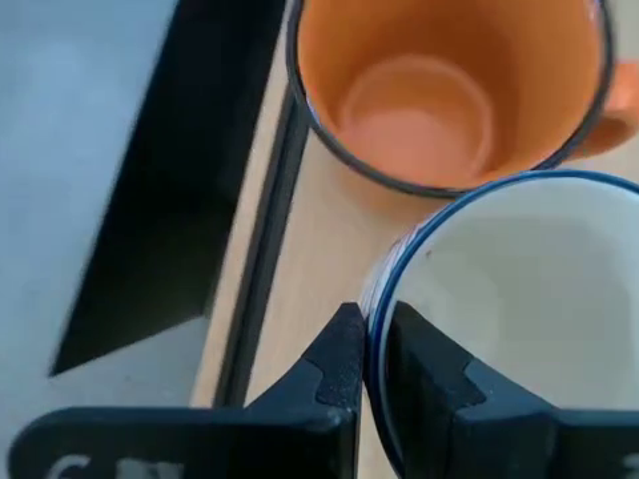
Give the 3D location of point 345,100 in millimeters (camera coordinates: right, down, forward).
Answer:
(14, -74, 228)

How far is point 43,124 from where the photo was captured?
1229 millimetres

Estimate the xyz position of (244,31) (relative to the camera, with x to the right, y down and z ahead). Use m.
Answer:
(-0.096, -0.268, 0.558)

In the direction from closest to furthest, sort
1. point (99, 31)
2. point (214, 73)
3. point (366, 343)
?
point (366, 343), point (214, 73), point (99, 31)

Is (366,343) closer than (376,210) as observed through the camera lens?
Yes

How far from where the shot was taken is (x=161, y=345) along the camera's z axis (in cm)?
111.3

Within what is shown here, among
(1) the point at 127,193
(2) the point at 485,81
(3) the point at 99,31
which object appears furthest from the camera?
(3) the point at 99,31

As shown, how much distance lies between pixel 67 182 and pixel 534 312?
1.324 metres

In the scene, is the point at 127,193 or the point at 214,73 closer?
the point at 127,193

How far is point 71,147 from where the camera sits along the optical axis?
1.213 meters

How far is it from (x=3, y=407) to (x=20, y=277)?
0.337 meters

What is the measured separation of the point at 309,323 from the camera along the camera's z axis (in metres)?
0.231

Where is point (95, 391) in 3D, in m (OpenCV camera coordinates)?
(-0.574, 0.391, 1.109)

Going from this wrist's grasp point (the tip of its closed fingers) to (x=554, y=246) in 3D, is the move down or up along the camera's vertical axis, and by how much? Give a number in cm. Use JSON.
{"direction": "up", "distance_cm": 1.8}

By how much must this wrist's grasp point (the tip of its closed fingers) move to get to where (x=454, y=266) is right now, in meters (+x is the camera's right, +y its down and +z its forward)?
(0.026, -0.012, 0.015)

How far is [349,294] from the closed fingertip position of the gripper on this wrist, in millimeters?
123

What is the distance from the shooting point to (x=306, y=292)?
0.234 meters

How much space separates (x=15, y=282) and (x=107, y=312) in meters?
0.900

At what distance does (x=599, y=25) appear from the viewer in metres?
0.144

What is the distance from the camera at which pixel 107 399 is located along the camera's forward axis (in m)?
1.104

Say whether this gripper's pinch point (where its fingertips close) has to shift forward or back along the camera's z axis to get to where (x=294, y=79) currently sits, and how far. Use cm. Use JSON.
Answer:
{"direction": "forward", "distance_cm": 3.8}

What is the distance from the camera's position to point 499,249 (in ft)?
0.399

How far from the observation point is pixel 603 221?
4.27 inches

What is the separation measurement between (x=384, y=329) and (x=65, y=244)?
128.6 centimetres

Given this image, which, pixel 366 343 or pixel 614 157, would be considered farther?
pixel 614 157

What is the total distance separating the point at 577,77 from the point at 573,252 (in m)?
0.073

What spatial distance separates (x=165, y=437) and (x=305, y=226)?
20.4 centimetres
